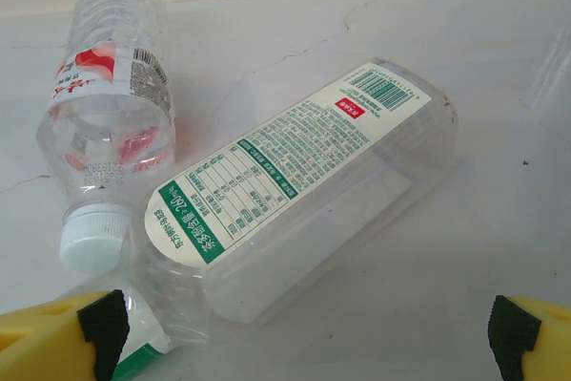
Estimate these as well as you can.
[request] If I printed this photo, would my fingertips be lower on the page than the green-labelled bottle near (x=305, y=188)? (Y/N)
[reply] Y
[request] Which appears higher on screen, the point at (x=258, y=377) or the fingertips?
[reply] the fingertips
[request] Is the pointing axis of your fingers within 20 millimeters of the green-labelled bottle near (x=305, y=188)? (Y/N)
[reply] Y
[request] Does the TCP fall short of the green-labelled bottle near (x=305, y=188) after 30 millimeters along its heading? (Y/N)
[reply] Y
